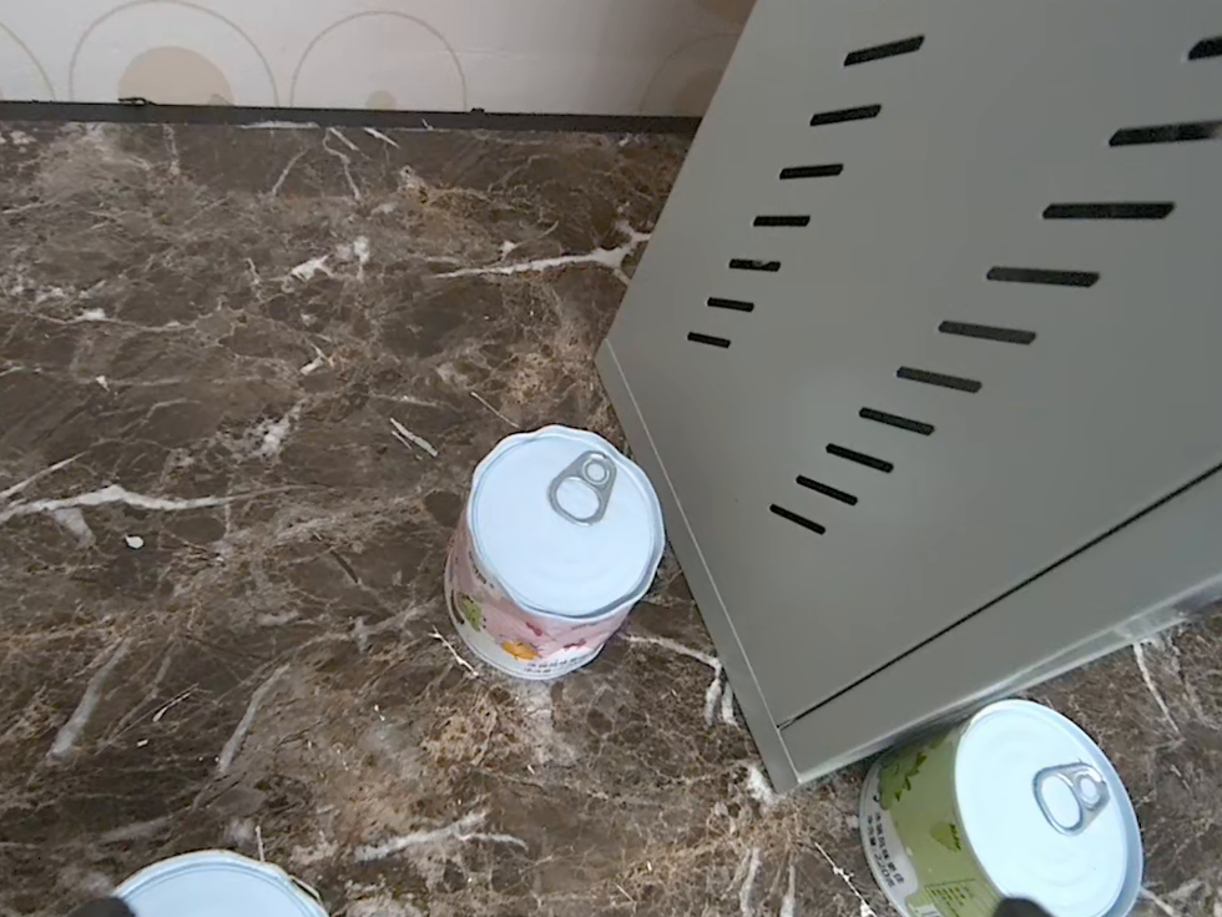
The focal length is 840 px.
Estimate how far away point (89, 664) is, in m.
0.30
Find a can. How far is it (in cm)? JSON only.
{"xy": [996, 809], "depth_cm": 29.5}
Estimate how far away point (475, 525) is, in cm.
29.7
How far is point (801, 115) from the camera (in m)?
0.27
